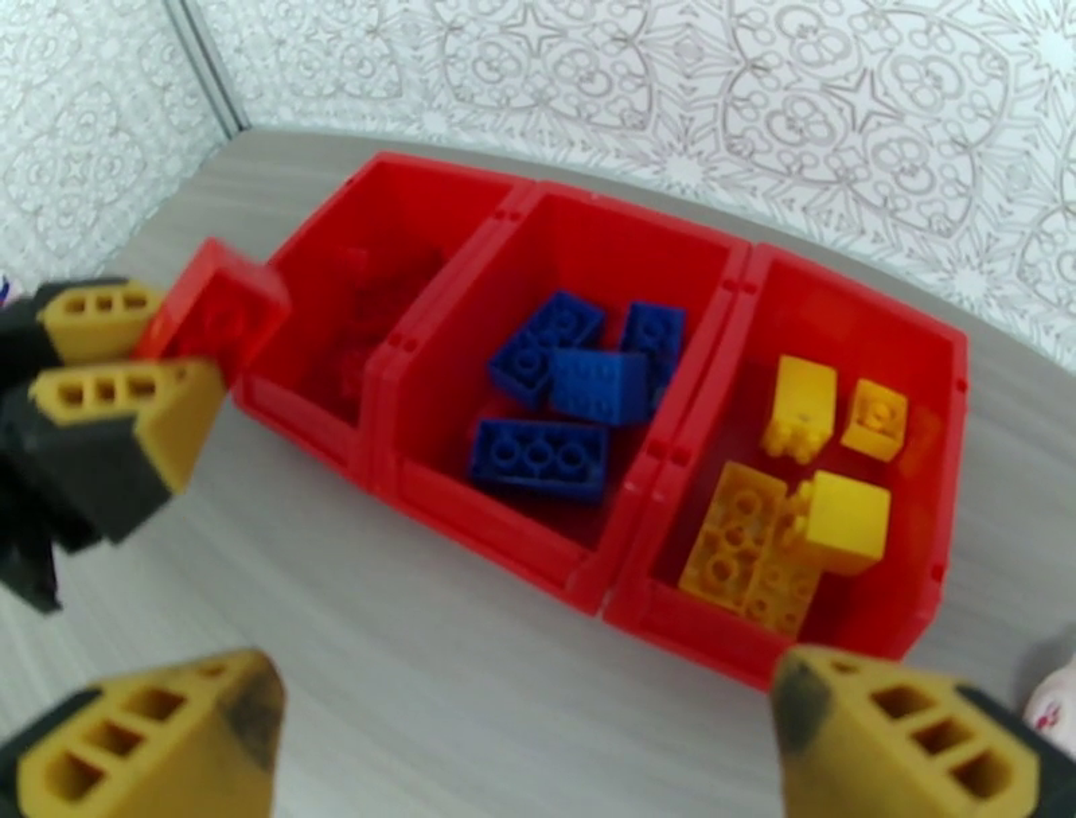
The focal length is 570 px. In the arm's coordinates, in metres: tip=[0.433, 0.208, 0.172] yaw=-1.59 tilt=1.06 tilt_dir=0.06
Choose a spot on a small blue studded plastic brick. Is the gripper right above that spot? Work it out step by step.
Small blue studded plastic brick: at (535, 455)
Going straight down, the gripper lands at: (590, 716)
Error right in the image ~ -0.021 m
Error up in the image ~ 0.122 m
Image right, in the arm's axes = (cos(yaw), sin(yaw)) = (cos(-1.59), sin(-1.59)) = (-0.019, -1.000)
Image up, in the arm's axes = (-sin(yaw), cos(yaw)) = (1.000, -0.019)
Move = error right * image right + error up * image up = -0.021 * (-0.019, -1.000) + 0.122 * (1.000, -0.019) = (0.122, 0.019) m
New position = tip + move = (0.433, 0.208) + (0.122, 0.019) = (0.555, 0.227) m
Distance to move = sqrt(0.122**2 + 0.019**2) = 0.123 m
Lined up (within 0.02 m)? 0.123 >= 0.02, so no
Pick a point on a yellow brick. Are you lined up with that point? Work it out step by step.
Yellow brick: at (804, 396)
Going straight down, the gripper lands at: (590, 716)
Error right in the image ~ 0.112 m
Error up in the image ~ 0.133 m
Image right, in the arm's axes = (cos(yaw), sin(yaw)) = (cos(-1.59), sin(-1.59)) = (-0.019, -1.000)
Image up, in the arm's axes = (-sin(yaw), cos(yaw)) = (1.000, -0.019)
Move = error right * image right + error up * image up = 0.112 * (-0.019, -1.000) + 0.133 * (1.000, -0.019) = (0.131, -0.115) m
New position = tip + move = (0.433, 0.208) + (0.131, -0.115) = (0.564, 0.093) m
Distance to move = sqrt(0.131**2 + (-0.115)**2) = 0.174 m
Lined up (within 0.02 m)? 0.174 >= 0.02, so no
